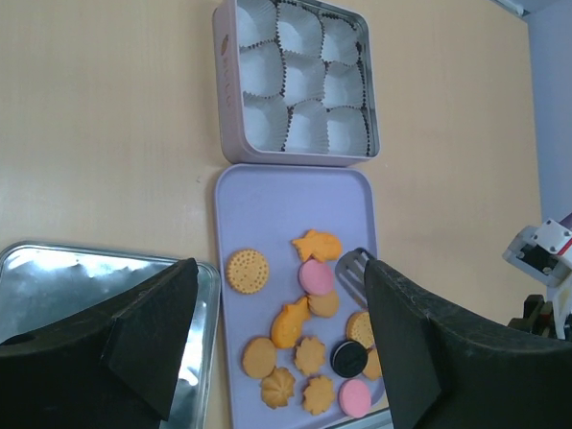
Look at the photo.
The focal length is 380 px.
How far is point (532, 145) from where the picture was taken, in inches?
31
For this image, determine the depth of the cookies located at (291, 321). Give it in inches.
16
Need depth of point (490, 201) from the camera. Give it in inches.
27
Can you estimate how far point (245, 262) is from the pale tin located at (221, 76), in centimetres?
20
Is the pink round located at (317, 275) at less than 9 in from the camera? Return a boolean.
false
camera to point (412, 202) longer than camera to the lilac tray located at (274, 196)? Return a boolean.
true
